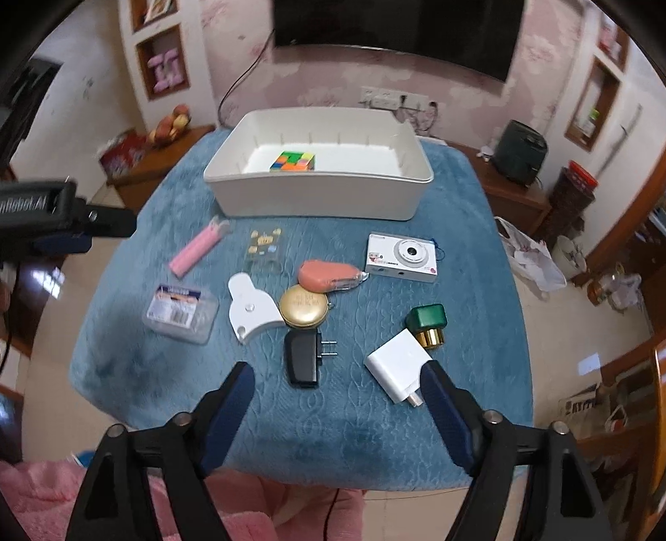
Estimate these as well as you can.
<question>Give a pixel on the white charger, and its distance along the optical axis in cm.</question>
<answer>(398,363), 22.8 centimetres</answer>
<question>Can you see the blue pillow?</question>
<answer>no</answer>
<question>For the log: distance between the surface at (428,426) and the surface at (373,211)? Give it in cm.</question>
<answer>28.1 centimetres</answer>
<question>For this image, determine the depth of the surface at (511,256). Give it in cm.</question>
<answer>115.9 centimetres</answer>
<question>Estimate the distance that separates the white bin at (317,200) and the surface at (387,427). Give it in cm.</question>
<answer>28.7 centimetres</answer>
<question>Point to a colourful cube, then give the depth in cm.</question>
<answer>(292,161), 36.9 centimetres</answer>
